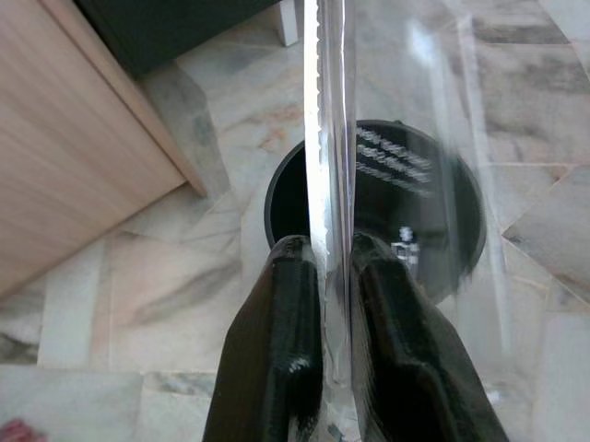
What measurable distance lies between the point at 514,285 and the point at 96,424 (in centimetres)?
81.2

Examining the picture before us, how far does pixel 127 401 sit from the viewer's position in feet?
2.245

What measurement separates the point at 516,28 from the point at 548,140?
31.1 cm

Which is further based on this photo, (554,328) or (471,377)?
(554,328)

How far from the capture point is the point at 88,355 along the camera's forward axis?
719 millimetres

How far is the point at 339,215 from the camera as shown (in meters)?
0.095

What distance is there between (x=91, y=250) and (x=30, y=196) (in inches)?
11.19

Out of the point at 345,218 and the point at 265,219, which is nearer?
the point at 345,218

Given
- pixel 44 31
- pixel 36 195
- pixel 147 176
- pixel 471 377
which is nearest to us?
pixel 471 377

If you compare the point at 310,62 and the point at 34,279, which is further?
the point at 34,279

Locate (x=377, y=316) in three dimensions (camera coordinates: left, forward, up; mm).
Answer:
(-14, 65, -17)

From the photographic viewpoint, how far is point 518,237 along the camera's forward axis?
73.5 cm

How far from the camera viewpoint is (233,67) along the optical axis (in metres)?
0.916

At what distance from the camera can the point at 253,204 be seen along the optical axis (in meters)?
0.800

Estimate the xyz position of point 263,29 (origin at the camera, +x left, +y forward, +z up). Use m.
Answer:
(0.088, 0.951, 0.485)

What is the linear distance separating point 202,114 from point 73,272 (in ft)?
1.463

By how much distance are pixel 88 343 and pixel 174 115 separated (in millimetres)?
527

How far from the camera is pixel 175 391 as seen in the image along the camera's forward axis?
68.3 cm

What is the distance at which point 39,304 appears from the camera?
2.522 ft

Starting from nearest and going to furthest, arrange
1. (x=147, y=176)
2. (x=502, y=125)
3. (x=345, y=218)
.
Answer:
1. (x=345, y=218)
2. (x=147, y=176)
3. (x=502, y=125)

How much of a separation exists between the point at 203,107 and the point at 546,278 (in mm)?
809

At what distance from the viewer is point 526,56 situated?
2.886ft

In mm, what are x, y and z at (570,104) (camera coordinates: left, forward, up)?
(-609, 834, 257)
